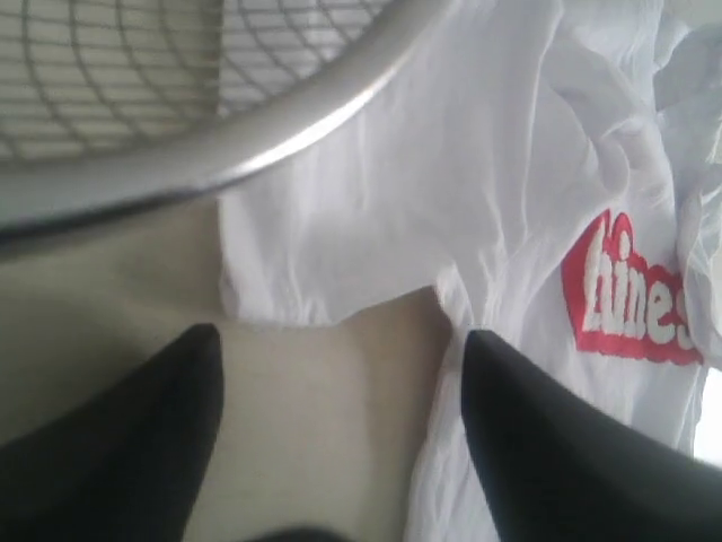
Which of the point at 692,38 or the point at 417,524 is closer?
the point at 417,524

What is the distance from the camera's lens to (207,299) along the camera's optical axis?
13.0cm

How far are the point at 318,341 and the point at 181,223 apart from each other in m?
0.053

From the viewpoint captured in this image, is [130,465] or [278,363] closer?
[130,465]

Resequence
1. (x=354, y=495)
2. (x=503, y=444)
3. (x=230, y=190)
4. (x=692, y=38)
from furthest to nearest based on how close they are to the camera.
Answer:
(x=692, y=38)
(x=354, y=495)
(x=230, y=190)
(x=503, y=444)

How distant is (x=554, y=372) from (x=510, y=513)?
0.153m

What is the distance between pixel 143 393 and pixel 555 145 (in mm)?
182

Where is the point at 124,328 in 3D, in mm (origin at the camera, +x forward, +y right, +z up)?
(116, -48, -17)

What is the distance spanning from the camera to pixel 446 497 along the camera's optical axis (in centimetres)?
19.4

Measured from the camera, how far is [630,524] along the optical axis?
0.057 meters

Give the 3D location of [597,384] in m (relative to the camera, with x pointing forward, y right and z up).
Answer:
(0.302, 0.129, -0.075)

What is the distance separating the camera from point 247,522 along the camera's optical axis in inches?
5.48

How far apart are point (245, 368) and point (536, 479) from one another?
0.254 feet

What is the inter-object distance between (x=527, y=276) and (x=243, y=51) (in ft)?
0.442

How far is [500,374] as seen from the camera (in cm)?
9.8

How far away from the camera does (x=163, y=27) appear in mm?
122

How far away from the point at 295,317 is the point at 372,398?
0.045 meters

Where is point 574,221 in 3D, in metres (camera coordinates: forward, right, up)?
(0.218, 0.084, 0.009)

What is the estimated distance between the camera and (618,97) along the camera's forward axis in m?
0.226

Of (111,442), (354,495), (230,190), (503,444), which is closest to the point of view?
(111,442)

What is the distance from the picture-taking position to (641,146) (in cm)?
27.0

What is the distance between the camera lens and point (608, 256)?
31.7cm
